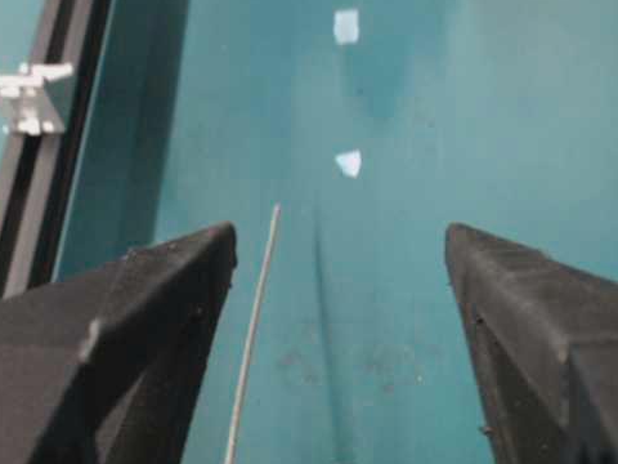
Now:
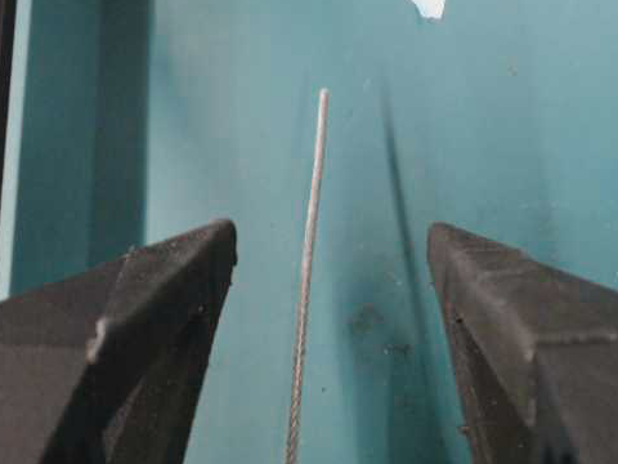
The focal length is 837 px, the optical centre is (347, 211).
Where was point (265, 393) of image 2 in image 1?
[219, 404]
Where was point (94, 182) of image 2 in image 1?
[115, 260]
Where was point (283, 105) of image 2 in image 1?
[249, 220]
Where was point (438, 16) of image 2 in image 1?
[355, 173]
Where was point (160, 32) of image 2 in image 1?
[170, 169]
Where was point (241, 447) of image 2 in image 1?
[199, 439]
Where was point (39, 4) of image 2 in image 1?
[90, 145]
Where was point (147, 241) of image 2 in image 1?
hidden
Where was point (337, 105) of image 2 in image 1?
[285, 223]
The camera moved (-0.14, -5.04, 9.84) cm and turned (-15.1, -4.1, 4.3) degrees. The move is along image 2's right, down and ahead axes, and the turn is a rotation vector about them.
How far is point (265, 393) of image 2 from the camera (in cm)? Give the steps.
Same point in image 1: (219, 404)
Lens distortion: small
With the camera's turn undone = (219, 404) rotated by (15.1, 4.1, -4.3) degrees = (289, 186)
Parallax in y = 186 - 393 = -207 px
Pixels from centre = 186 - 211 = -25 px
Depth = (focal length * move down - pixels from centre * move ahead) / parallax = (837 * (-5.04) - (-25) * 9.84) / (-207) = (-4218.48 - (-246)) / (-207) = -3972.48 / (-207) = 19.2 cm
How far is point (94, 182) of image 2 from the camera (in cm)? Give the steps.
Same point in image 1: (115, 260)
Lens distortion: small
With the camera's turn undone = (115, 260) rotated by (15.1, 4.1, -4.3) degrees = (171, 53)
Parallax in y = 53 - 182 = -129 px
Pixels from centre = 53 - 211 = -158 px
Depth = (focal length * move down - pixels from centre * move ahead) / parallax = (837 * (-5.04) - (-158) * 9.84) / (-129) = (-4218.48 - (-1554.72)) / (-129) = -2663.76 / (-129) = 20.6 cm
